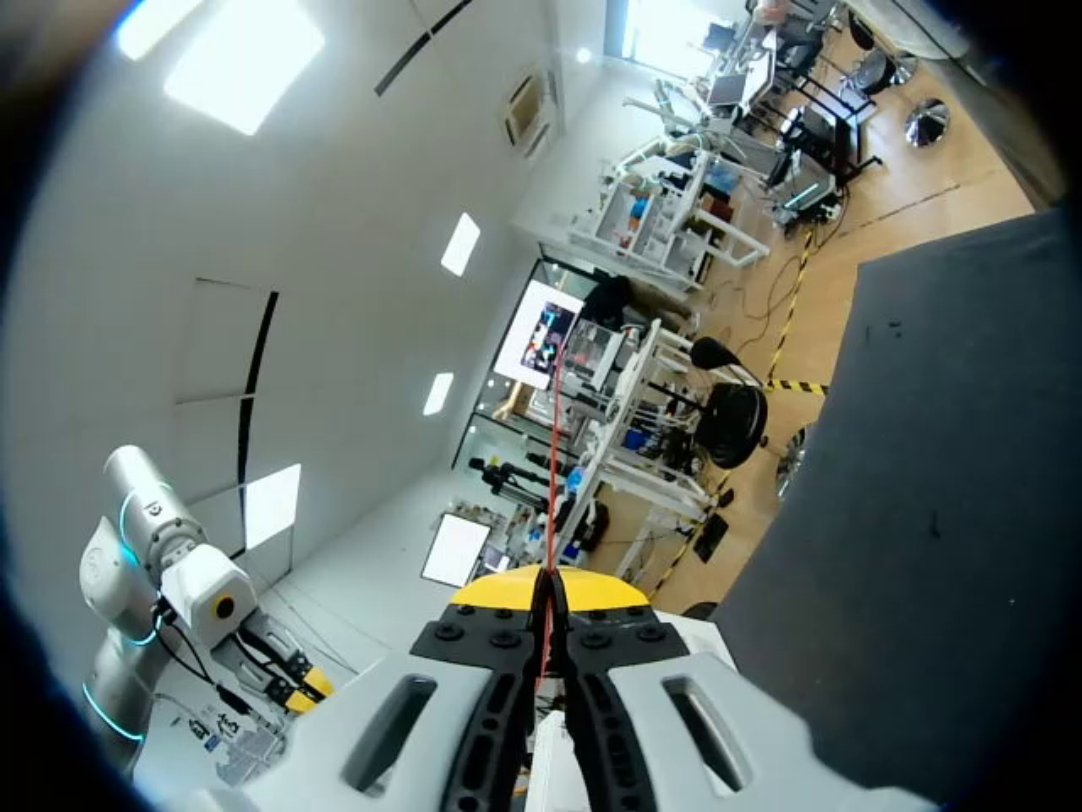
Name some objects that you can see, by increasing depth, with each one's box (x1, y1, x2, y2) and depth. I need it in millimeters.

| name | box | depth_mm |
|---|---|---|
| black office chair | [690, 337, 768, 470] | 1215 |
| ceiling light panel | [245, 464, 301, 550] | 1953 |
| wall-mounted screen | [494, 281, 583, 389] | 2099 |
| wall-mounted screen | [421, 514, 490, 587] | 2373 |
| ceiling light panel | [441, 213, 480, 276] | 3340 |
| white workbench | [568, 149, 769, 291] | 3898 |
| ceiling light panel | [423, 372, 453, 416] | 4656 |

